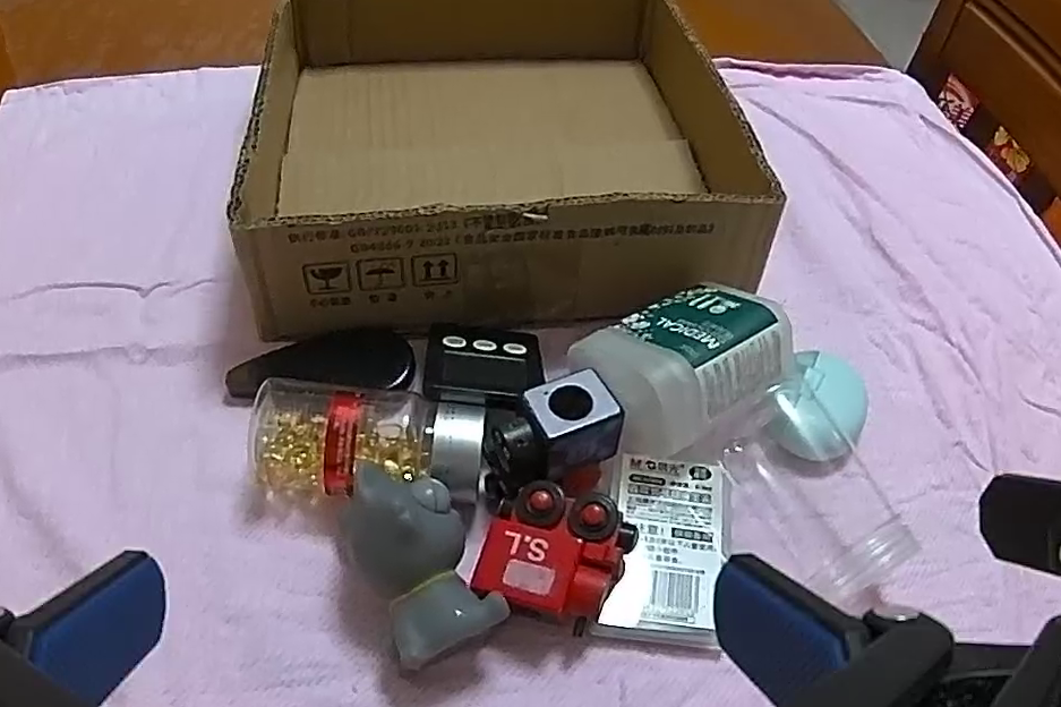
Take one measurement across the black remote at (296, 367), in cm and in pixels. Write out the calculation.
Physical size ~ 8.8 cm
Endpoints: (226, 373), (414, 357)
Size in the image = sqrt((414 - 226)**2 + (373 - 357)**2) = 189 px
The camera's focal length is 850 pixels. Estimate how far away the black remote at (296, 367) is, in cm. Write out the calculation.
Depth = focal length * physical size / size in the image = 850 * 8.8 / 189 = 39.6 cm
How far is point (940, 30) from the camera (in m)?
0.64
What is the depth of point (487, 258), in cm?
37.3
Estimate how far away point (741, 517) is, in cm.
34.3
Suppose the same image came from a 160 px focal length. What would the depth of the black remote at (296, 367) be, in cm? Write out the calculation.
Depth = focal length * physical size / size in the image = 160 * 8.8 / 189 = 7.4 cm
